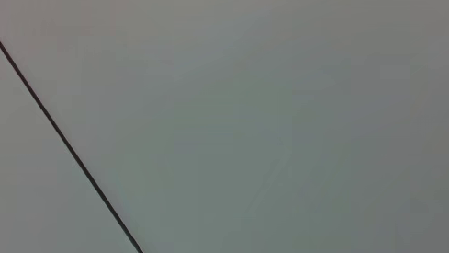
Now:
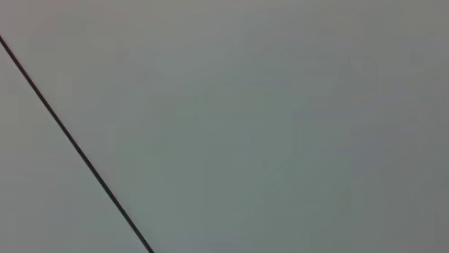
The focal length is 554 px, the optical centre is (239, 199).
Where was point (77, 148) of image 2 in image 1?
[72, 151]
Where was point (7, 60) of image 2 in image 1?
[5, 63]
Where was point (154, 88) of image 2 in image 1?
[149, 94]
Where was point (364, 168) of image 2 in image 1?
[354, 177]
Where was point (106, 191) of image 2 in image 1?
[99, 194]
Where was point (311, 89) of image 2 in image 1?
[303, 98]
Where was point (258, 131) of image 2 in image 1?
[250, 137]
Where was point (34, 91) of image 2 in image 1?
[31, 94]
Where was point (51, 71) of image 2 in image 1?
[48, 75]
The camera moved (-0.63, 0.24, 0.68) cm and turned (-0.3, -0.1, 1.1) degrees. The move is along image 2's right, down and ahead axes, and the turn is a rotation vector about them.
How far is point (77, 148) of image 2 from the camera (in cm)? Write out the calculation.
In image 1: (72, 151)
Lens distortion: small
With the camera's turn undone = (72, 151) rotated by (0.3, 0.1, -1.1) degrees = (72, 151)
Shift in x = 72 - 77 = -5 px, too small to triangulate
Depth ≈ 43.0 cm
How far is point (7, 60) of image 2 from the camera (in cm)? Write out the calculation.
In image 1: (5, 63)
Lens distortion: small
With the camera's turn undone = (5, 63) rotated by (0.3, 0.1, -1.1) degrees = (3, 65)
Shift in y = 65 - 60 = 5 px, too small to triangulate
Depth ≈ 44.9 cm
